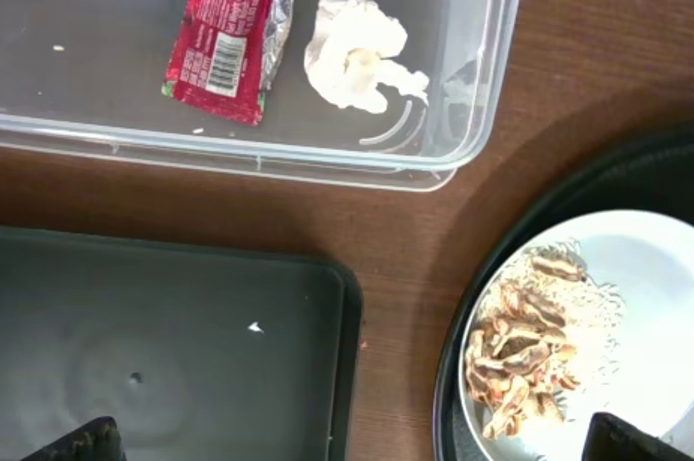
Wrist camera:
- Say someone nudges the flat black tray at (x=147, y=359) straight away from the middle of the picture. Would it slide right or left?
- left
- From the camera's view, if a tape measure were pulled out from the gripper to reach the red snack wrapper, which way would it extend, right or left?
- left
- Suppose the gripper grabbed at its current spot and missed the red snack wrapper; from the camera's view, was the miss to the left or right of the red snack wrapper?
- right
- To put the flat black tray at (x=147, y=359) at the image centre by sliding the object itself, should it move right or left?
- right
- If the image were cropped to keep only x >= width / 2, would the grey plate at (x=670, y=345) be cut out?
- no
